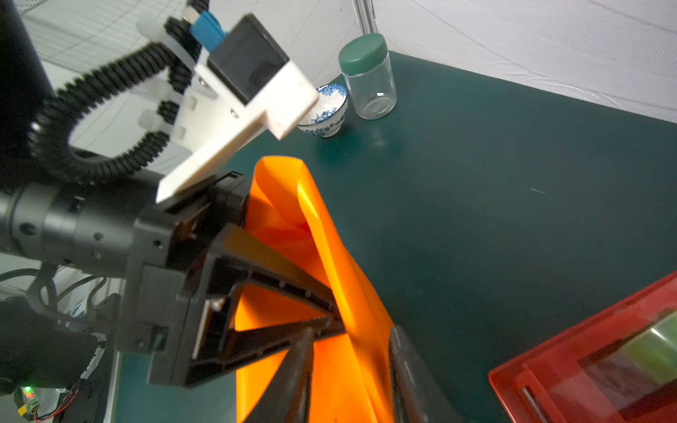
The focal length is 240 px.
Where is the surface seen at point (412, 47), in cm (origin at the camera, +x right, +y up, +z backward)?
(14.7, 34.2, -55.4)

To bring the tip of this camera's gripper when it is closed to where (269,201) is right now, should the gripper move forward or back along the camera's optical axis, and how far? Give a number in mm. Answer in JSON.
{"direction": "forward", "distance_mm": 49}

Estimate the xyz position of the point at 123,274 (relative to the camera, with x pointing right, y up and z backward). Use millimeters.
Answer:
(-113, -33, -119)

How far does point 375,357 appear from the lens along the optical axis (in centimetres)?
9.1

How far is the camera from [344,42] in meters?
0.629

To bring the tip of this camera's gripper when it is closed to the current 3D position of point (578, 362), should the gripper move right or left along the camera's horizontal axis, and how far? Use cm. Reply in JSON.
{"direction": "right", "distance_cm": 14.6}

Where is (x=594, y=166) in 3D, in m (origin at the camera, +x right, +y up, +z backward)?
(0.278, 0.039, -0.269)

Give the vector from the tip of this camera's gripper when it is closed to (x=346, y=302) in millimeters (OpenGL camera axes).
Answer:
(0, 14, -1)

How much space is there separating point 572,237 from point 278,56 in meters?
0.300

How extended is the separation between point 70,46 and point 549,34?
0.747 m

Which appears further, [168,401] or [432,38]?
[432,38]

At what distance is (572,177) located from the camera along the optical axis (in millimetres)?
270

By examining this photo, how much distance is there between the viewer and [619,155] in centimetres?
26.5

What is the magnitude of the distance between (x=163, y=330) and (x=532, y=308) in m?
0.275

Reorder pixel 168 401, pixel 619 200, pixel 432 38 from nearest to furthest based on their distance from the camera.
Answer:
pixel 619 200 < pixel 168 401 < pixel 432 38

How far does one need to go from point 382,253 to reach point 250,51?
241 mm

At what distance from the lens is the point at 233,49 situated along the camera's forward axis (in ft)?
0.356

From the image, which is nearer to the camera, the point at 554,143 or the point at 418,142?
the point at 554,143

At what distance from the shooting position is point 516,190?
0.284 m

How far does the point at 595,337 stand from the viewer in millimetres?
153

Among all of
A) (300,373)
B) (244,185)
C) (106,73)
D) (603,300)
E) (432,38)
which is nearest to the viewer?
(300,373)

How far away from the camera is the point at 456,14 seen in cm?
42.0

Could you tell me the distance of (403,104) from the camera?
0.460 metres

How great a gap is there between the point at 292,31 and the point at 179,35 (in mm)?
536

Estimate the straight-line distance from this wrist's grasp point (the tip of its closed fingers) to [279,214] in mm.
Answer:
82

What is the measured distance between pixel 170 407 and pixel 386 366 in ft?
1.099

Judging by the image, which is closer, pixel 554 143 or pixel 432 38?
pixel 554 143
